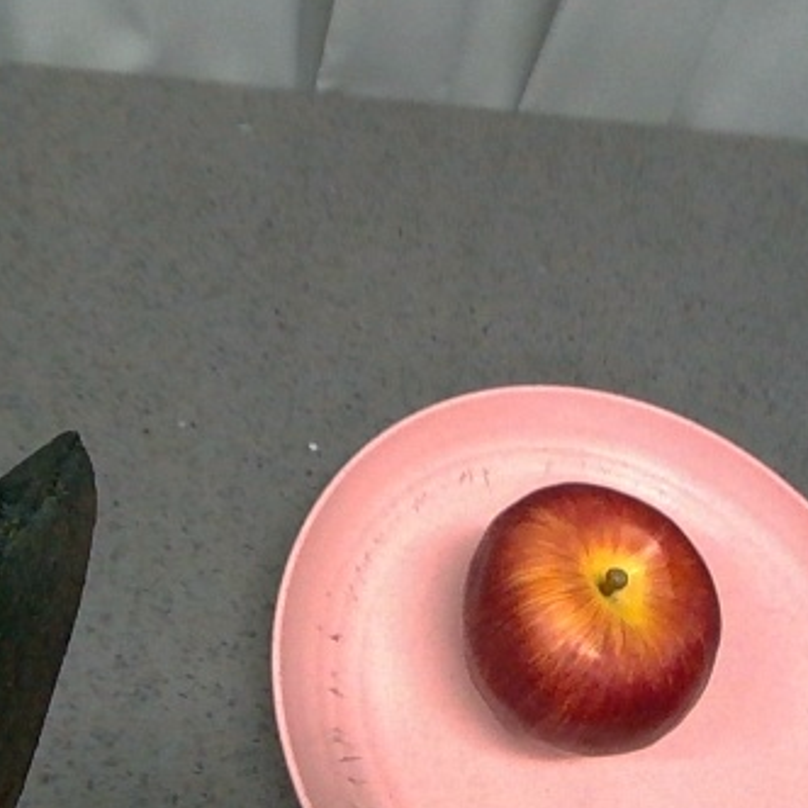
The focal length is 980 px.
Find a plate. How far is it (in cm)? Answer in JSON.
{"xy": [804, 758], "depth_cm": 33.3}
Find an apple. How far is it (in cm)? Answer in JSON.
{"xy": [592, 604], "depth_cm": 28.1}
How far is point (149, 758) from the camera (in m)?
0.303
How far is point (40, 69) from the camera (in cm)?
55.4
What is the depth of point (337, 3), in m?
0.540
